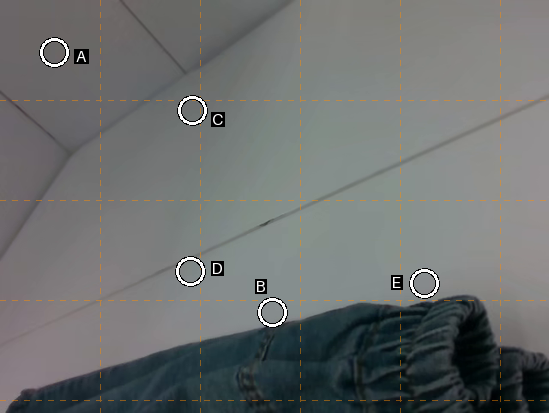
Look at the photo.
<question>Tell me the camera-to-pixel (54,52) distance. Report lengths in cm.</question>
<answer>98.1 cm</answer>
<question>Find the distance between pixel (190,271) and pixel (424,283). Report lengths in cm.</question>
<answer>24.8 cm</answer>
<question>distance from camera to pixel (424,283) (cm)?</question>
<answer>29.6 cm</answer>
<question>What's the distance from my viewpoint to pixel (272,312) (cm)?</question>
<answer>36.5 cm</answer>
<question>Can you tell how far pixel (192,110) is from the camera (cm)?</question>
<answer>83.1 cm</answer>
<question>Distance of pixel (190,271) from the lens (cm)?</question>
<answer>48.0 cm</answer>
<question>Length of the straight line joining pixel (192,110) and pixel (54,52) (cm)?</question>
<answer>34.6 cm</answer>
